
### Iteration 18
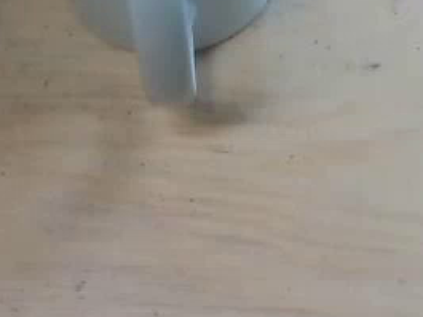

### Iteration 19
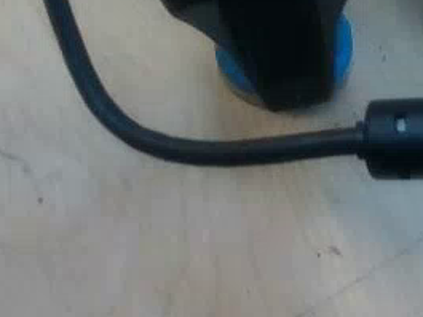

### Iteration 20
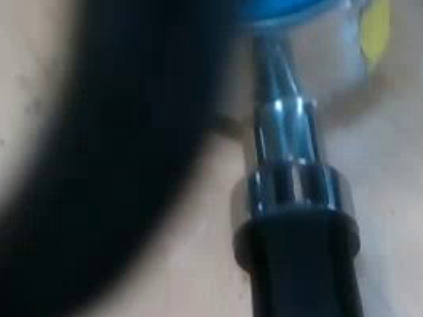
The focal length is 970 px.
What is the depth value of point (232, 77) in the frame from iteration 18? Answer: Point (232, 77) in the frame from iteration 18 appears at a camera distance of 338 millimetres.
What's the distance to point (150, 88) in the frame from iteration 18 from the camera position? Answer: The camera sees point (150, 88) in the frame from iteration 18 at a depth of 294 millimetres.
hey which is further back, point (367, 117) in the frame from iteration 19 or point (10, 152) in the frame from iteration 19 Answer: Between point (367, 117) in the frame from iteration 19 and point (10, 152) in the frame from iteration 19, the more distant from the lens is point (10, 152) in the frame from iteration 19.
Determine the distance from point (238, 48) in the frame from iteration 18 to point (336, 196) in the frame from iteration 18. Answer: Point (238, 48) in the frame from iteration 18 and point (336, 196) in the frame from iteration 18 sit about 70 millimetres from each other.
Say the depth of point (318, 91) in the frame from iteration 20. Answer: The camera's distance to point (318, 91) in the frame from iteration 20 comes out to 215 millimetres.
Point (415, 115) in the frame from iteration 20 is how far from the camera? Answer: Looking through the camera, point (415, 115) in the frame from iteration 20 is about 228 millimetres away.
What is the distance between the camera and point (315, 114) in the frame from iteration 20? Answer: From the look of it, point (315, 114) in the frame from iteration 20 is 209 millimetres from the camera.
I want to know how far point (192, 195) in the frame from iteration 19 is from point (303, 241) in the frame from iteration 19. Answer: Measured point to point, point (192, 195) in the frame from iteration 19 and point (303, 241) in the frame from iteration 19 are 42 millimetres apart.
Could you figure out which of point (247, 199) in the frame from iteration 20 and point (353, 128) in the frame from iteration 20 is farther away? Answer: Depth comparison of point (247, 199) in the frame from iteration 20 and point (353, 128) in the frame from iteration 20: the farther is point (353, 128) in the frame from iteration 20.
